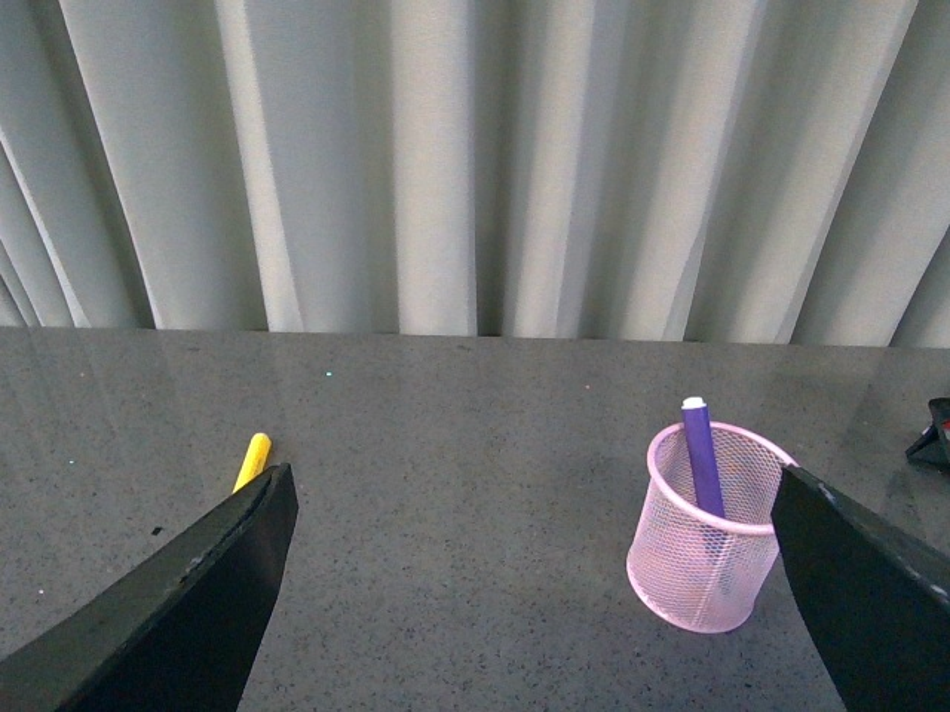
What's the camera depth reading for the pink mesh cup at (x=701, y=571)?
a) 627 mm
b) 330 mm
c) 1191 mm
b
